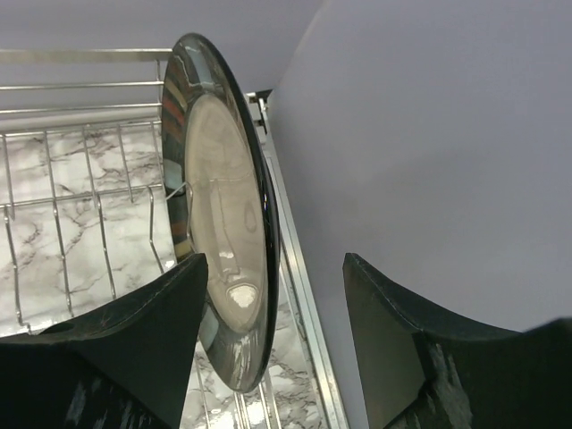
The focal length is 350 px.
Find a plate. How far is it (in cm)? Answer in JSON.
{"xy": [195, 152], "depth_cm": 26.8}
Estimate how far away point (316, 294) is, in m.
0.405
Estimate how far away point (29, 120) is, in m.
0.320
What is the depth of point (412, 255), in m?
0.267
